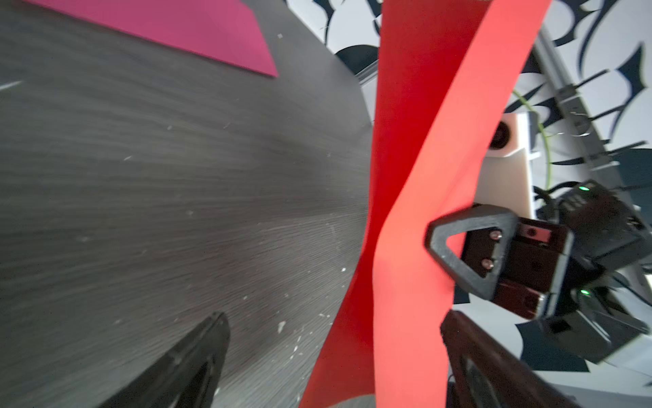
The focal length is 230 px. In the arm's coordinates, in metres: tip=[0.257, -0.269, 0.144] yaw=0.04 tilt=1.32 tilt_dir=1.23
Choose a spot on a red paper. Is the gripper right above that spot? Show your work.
Red paper: pixel (214, 29)
Going straight down, the gripper lands at: (180, 347)
Offset right in the picture ≈ -0.083 m (measured in the arm's xy plane; from this camera angle, the point appears right of the landing spot)
Offset up in the picture ≈ 0.290 m
Picture right, in the arm's axes = (cos(yaw), sin(yaw)) = (cos(0.04), sin(0.04)) = (0.999, 0.040)
Picture up, in the arm's axes = (-sin(yaw), cos(yaw)) = (-0.040, 0.999)
Move = offset right × picture right + offset up × picture up = -0.083 × (0.999, 0.040) + 0.290 × (-0.040, 0.999) = (-0.095, 0.286) m
Goal = tip + move = (0.257, -0.269) + (-0.095, 0.286) = (0.162, 0.017) m
Distance to move = √((-0.095)² + 0.286²) = 0.301 m
Lined up (within 0.02 m)? 0.301 ≥ 0.02, so no
